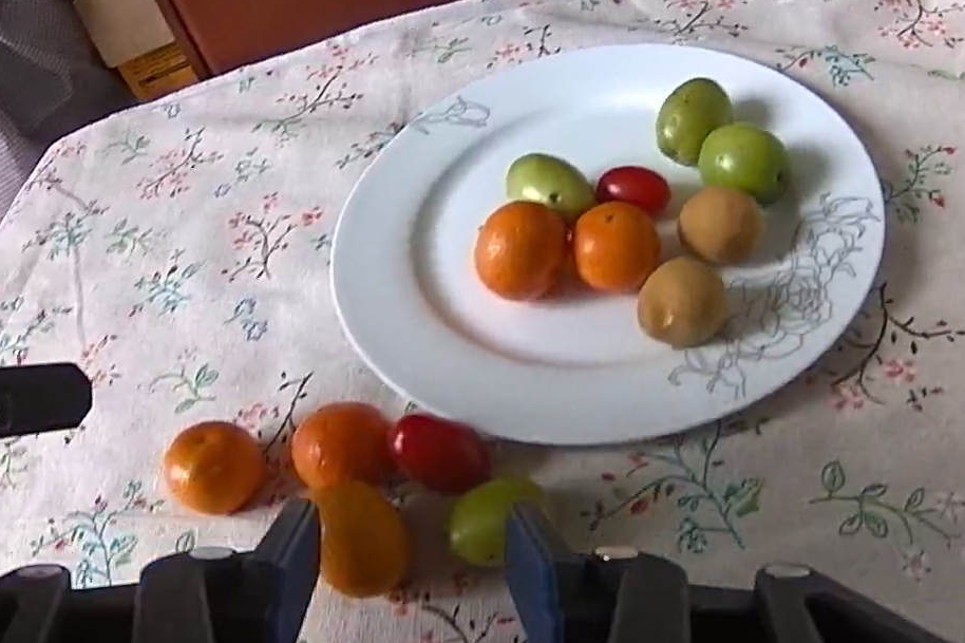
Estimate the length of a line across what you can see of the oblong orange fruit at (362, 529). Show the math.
Physical size ≈ 3.2 cm
Edges: (356, 480), (371, 596)
Size in pixels = √((371 - 356)² + (596 - 480)²) = 117 px
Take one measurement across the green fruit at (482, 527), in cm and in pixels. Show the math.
Physical size ≈ 2.8 cm
Edges: (459, 560), (520, 475)
Size in pixels = √((520 - 459)² + (560 - 475)²) = 105 px
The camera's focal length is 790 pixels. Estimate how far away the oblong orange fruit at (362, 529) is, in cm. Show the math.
Depth = focal length · physical size / size in pixels = 790 · 3.2 / 117 = 21.6 cm
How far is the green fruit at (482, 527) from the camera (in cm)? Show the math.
Depth = focal length · physical size / size in pixels = 790 · 2.8 / 105 = 21.1 cm
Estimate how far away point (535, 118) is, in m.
0.333
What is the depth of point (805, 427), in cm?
20.5
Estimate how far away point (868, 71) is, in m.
0.282
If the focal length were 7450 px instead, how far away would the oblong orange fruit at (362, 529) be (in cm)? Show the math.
Depth = focal length · physical size / size in pixels = 7450 · 3.2 / 117 = 203.8 cm
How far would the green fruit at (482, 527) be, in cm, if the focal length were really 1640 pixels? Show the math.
Depth = focal length · physical size / size in pixels = 1640 · 2.8 / 105 = 43.7 cm
